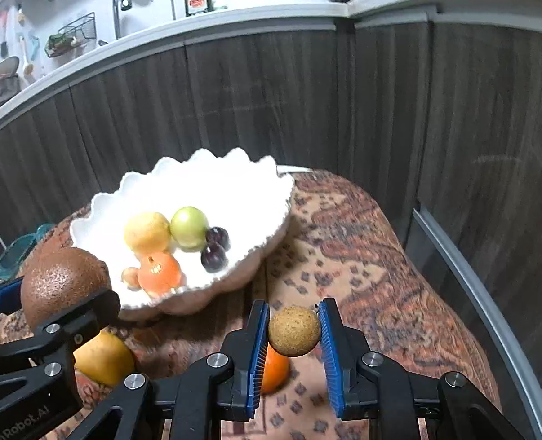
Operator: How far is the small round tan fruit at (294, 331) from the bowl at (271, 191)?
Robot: 0.242 meters
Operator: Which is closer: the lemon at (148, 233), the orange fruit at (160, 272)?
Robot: the orange fruit
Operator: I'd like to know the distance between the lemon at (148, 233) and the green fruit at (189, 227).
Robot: 0.048 meters
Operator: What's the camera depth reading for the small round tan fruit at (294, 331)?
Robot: 0.097 meters
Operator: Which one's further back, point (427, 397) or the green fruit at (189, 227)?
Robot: the green fruit at (189, 227)
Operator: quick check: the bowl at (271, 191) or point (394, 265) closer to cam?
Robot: point (394, 265)
